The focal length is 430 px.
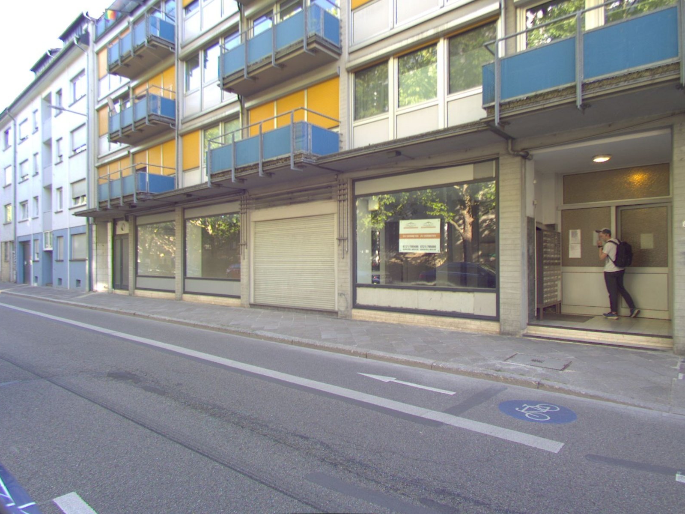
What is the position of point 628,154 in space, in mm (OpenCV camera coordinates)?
(5405, -1884, 8230)

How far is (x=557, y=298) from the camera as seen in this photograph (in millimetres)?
9201

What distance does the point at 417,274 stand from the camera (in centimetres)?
2048

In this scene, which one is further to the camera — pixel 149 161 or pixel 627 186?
pixel 149 161

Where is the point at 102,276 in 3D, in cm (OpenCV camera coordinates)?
(-1193, 94, 2094)

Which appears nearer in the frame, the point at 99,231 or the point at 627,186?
the point at 627,186

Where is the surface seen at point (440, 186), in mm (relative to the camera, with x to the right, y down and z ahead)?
(2042, -1430, 8966)

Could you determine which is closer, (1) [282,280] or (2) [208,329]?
(2) [208,329]

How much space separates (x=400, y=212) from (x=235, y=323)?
890cm

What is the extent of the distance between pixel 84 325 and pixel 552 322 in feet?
36.0

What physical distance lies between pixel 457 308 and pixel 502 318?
925mm

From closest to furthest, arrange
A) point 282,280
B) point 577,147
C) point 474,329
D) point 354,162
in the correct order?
1. point 577,147
2. point 474,329
3. point 354,162
4. point 282,280

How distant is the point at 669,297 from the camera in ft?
28.0

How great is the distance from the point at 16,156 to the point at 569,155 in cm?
3666

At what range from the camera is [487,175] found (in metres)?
8.34

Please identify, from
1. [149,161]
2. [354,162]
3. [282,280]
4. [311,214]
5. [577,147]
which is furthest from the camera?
[149,161]

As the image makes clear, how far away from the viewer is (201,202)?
47.5ft

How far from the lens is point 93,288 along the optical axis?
20.9 m

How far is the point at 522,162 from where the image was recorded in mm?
7816

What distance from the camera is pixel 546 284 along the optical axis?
8.39 m

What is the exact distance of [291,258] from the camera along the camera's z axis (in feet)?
38.9

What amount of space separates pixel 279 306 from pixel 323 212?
9.80ft

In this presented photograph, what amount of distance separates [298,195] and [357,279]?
2873 millimetres
